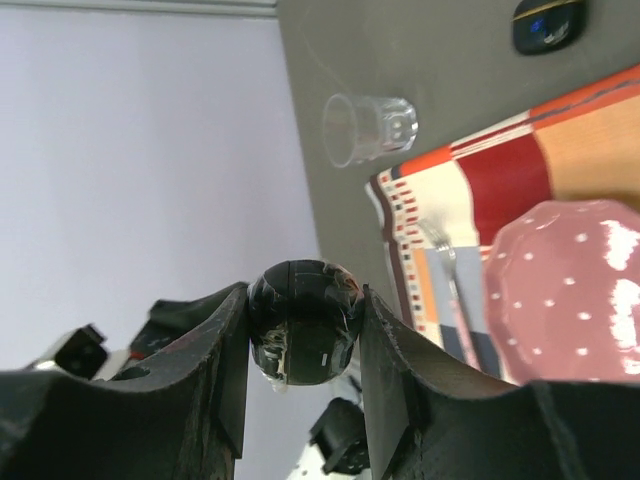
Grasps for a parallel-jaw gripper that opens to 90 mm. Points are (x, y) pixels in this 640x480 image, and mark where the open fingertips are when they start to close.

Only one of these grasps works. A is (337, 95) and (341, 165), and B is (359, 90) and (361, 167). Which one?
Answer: B

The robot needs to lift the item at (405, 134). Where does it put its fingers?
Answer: [[356, 90], [359, 167]]

